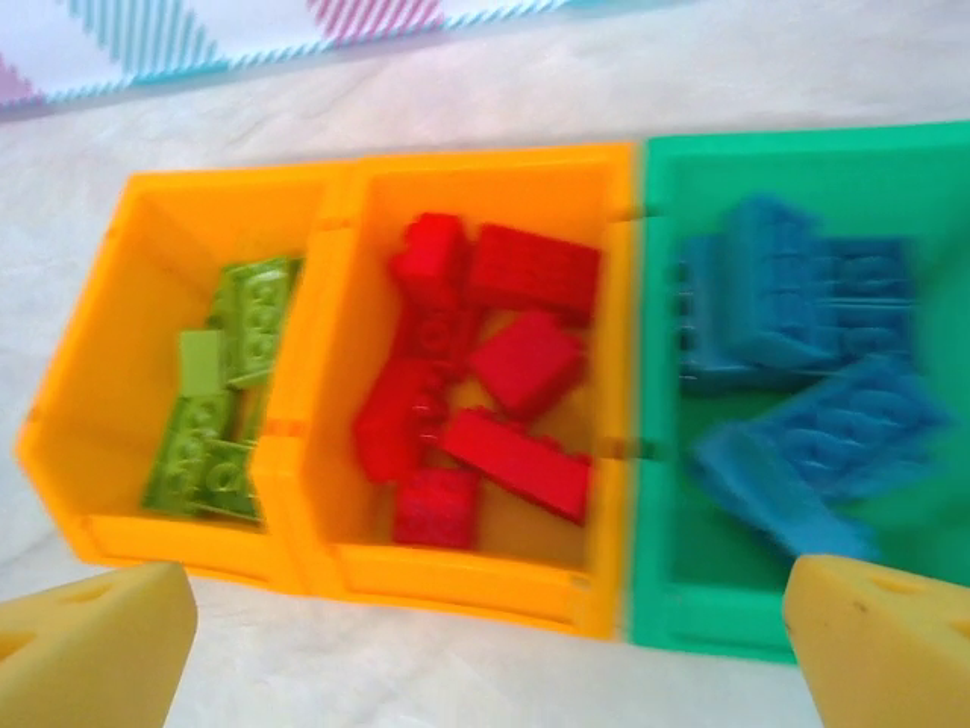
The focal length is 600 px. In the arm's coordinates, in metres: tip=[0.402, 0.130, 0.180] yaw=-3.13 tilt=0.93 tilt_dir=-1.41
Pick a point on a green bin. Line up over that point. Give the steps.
Green bin: at (787, 152)
Where the gripper would land: (559, 626)
Offset right in the image ≈ 0.097 m
Offset up in the image ≈ 0.153 m
Image right, in the arm's axes = (cos(yaw), sin(yaw)) = (cos(-3.13), sin(-3.13)) = (-1.000, -0.012)
Image up, in the arm's axes = (-sin(yaw), cos(yaw)) = (0.012, -1.000)
Move = offset right × image right + offset up × image up = 0.097 × (-1.000, -0.012) + 0.153 × (0.012, -1.000) = (-0.095, -0.154) m
New position = tip + move = (0.402, 0.130) + (-0.095, -0.154) = (0.307, -0.024) m
Distance to move = √((-0.095)² + (-0.154)²) = 0.181 m
Lined up before the move (within 0.02 m)? 0.181 ≥ 0.02, so no
